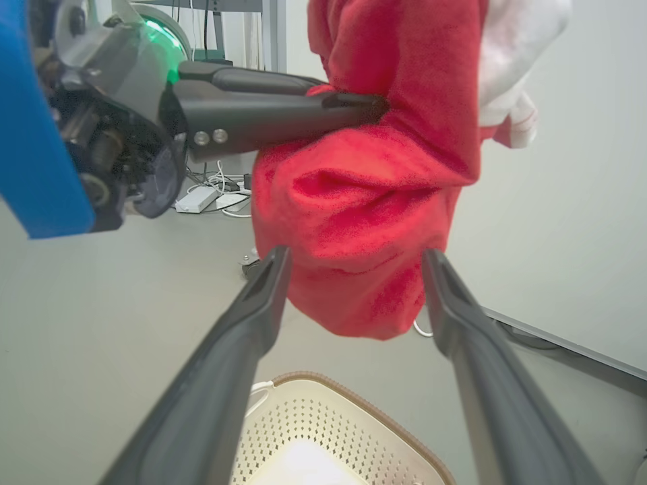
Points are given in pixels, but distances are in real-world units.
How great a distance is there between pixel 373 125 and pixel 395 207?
36mm

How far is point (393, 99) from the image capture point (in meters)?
0.120

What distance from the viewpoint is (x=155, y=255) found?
3.426 feet

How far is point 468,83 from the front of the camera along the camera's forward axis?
0.095 metres

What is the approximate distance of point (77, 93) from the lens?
9.2 centimetres

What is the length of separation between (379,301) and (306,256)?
0.134 feet

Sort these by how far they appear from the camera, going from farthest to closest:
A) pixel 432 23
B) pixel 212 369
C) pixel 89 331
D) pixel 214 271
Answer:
pixel 214 271
pixel 89 331
pixel 432 23
pixel 212 369

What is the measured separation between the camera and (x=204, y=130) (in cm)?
11.3

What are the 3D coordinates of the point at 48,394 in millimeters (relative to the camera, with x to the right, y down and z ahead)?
(-508, 281, 641)

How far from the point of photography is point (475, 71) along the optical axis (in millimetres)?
93

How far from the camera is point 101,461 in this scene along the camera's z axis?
53.7cm

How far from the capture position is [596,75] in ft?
1.498

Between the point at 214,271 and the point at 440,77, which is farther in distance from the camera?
the point at 214,271

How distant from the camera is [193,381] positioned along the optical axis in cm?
6.7

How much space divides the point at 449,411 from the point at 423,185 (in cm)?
63.1

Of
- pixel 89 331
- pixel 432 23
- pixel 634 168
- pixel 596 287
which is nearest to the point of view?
pixel 432 23

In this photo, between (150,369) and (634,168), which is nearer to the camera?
(634,168)

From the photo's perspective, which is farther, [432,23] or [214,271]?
[214,271]

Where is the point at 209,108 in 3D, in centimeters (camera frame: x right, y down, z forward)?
(-3.7, -4.4, 11.2)

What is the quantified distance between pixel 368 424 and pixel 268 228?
422mm

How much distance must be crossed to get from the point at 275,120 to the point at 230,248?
1.011m

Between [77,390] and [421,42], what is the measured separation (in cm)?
81.0

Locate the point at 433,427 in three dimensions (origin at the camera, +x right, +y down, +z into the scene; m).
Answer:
(0.198, 0.335, 0.578)
